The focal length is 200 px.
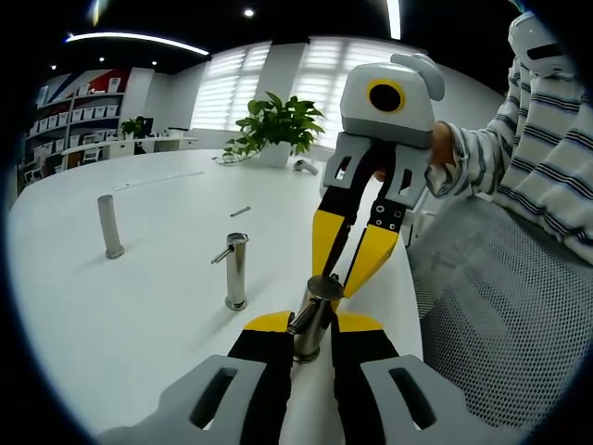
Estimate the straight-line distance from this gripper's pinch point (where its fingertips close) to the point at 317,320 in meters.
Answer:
0.023

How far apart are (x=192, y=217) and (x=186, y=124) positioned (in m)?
4.366

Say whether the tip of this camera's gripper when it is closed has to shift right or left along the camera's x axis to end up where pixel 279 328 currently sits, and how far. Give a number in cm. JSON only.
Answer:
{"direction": "left", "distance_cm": 1.8}

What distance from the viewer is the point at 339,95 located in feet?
6.919

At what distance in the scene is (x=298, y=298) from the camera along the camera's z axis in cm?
17.1

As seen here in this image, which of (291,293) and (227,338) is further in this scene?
(291,293)

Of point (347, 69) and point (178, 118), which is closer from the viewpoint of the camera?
point (347, 69)

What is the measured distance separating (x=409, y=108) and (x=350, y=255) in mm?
206

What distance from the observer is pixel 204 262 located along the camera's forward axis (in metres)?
0.178

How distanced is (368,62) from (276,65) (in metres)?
1.372

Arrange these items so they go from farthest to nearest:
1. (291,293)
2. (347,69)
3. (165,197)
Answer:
(347,69), (165,197), (291,293)

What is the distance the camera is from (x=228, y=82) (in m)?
2.617

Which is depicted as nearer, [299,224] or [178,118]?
[299,224]

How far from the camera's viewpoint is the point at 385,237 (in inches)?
4.34

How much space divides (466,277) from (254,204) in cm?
37.8

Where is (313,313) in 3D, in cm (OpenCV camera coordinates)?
(0.2, 4.4, 9.1)

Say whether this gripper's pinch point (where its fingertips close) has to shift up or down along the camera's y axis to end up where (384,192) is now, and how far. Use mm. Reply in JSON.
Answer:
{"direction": "up", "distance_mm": 81}

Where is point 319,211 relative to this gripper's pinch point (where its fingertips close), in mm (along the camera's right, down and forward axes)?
(3, -68, 15)

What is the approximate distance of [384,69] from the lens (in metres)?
0.095

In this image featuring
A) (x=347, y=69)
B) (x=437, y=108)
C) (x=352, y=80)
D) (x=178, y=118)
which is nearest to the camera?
(x=352, y=80)

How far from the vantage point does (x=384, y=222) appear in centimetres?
11.4

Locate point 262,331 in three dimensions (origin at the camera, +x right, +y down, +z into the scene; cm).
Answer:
(-2.2, 4.9, 8.0)

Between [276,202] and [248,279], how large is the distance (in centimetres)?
24.9

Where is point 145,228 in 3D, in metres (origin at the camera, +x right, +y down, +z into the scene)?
(-0.219, 0.003, 0.193)

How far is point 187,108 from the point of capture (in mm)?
3057

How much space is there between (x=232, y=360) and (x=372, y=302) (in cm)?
16.3

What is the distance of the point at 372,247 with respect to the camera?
110 millimetres
